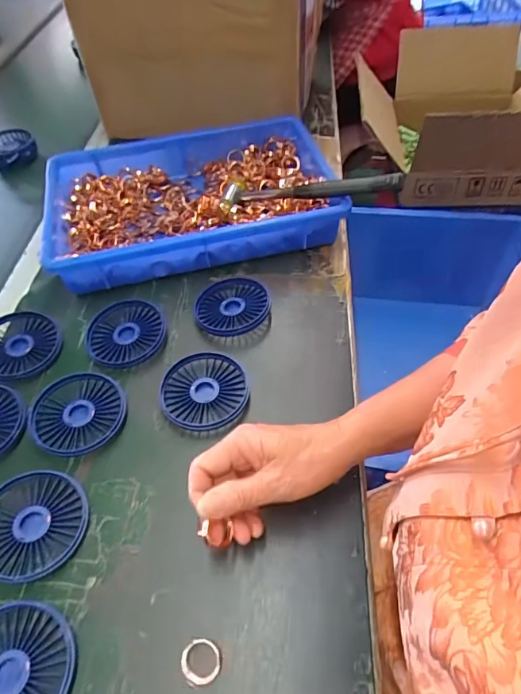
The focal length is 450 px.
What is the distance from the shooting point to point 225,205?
0.588 m

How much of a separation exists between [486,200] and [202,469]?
0.873 m

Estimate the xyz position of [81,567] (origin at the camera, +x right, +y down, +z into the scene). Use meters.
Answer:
(-0.144, 0.178, 0.361)

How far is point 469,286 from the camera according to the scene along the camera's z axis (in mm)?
969

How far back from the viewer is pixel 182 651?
320 mm

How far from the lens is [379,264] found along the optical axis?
918 millimetres

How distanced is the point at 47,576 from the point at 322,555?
21.9 cm

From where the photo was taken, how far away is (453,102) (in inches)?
43.29

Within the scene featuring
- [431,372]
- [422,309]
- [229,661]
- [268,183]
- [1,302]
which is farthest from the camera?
[422,309]

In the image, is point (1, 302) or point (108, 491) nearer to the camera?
point (108, 491)

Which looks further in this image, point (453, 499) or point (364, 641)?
point (364, 641)

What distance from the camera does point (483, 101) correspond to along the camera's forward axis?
1206 mm

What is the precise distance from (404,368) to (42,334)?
856 millimetres

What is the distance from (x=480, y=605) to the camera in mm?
210

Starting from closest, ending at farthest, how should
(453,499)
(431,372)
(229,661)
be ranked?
(453,499) → (229,661) → (431,372)

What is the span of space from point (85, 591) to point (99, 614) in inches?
0.85

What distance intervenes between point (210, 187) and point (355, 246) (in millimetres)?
341

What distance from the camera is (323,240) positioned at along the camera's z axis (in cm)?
57.3

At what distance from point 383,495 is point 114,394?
0.317 meters

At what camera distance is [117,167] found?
0.654 meters

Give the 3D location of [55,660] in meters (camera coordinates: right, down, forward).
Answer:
(-0.145, 0.222, 0.317)

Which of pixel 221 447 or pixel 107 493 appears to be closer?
pixel 221 447

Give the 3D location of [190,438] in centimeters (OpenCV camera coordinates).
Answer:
(-6.8, 8.8, 43.1)
